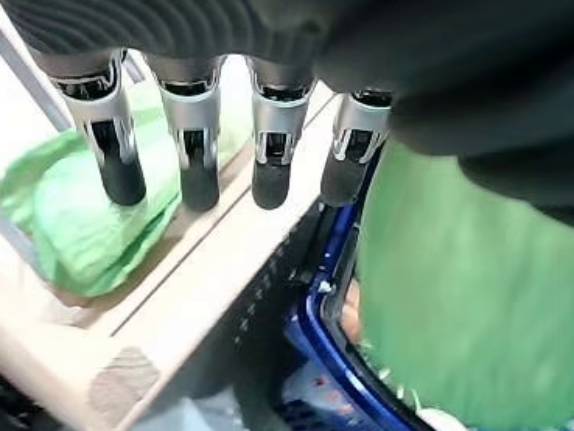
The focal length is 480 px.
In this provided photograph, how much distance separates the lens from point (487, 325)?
169mm

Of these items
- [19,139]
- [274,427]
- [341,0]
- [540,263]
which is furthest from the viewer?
[274,427]

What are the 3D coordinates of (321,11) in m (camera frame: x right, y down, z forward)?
(0.004, -0.026, 0.070)

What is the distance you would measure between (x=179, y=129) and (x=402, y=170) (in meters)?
0.071

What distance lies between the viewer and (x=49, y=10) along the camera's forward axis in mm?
88

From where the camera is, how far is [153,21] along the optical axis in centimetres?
8.9

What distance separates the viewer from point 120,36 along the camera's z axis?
95mm

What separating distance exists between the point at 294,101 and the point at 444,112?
81 millimetres

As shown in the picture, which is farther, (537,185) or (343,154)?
(343,154)

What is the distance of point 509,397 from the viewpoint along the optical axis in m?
0.177

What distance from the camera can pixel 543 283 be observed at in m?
0.158

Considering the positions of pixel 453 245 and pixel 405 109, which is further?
pixel 453 245

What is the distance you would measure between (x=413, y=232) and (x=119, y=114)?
9.8 cm

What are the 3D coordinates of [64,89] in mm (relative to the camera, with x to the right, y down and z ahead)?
(-54, -30, 123)

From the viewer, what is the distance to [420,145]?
81 mm

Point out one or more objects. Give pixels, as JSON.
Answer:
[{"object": "green leaves", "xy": [481, 293]}, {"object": "green cabbage", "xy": [84, 206]}]

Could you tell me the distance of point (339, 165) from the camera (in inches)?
6.79

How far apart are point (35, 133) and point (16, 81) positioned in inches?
1.46
